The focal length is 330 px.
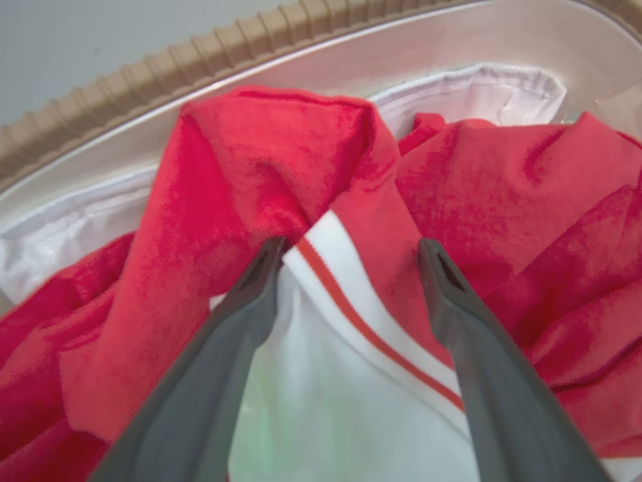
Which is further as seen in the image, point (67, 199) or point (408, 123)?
point (408, 123)

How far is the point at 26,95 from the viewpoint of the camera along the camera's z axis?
0.739ft

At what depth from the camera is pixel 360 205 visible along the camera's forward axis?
3.53 inches

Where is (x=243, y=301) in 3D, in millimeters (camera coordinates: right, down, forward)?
(-18, 14, 79)

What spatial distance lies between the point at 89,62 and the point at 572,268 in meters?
0.316

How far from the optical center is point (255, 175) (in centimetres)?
9.5

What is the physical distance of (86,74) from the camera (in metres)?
0.231

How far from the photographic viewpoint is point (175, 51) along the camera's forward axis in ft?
0.286

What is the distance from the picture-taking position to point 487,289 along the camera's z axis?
12.5 cm

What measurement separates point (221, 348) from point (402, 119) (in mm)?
139

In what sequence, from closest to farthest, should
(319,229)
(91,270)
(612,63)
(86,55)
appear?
(319,229) → (91,270) → (612,63) → (86,55)

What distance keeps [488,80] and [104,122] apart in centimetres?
16.6

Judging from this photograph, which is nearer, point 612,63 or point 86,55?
point 612,63

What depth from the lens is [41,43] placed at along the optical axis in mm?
229

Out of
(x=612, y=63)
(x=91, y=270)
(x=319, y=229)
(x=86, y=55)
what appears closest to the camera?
(x=319, y=229)

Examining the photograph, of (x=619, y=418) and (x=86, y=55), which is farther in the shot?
(x=86, y=55)

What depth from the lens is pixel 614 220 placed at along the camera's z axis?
0.110 m

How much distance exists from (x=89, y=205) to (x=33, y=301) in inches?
1.31

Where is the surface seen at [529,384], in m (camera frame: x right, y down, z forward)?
(0.039, 0.027, 0.058)

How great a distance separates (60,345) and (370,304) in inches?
3.50

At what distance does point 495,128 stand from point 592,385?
10.2 centimetres

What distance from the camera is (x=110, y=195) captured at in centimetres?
10.7

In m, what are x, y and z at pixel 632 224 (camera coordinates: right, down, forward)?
(0.115, -0.006, 0.109)
